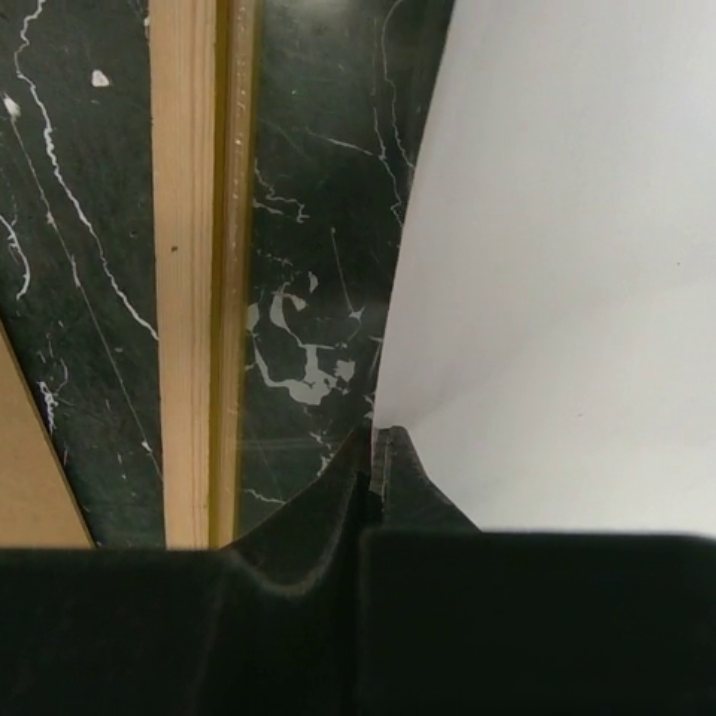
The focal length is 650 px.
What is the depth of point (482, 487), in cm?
22.3
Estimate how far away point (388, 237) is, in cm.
18.1
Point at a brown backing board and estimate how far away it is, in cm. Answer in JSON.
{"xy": [200, 29], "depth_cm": 14.3}
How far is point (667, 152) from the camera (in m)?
0.164
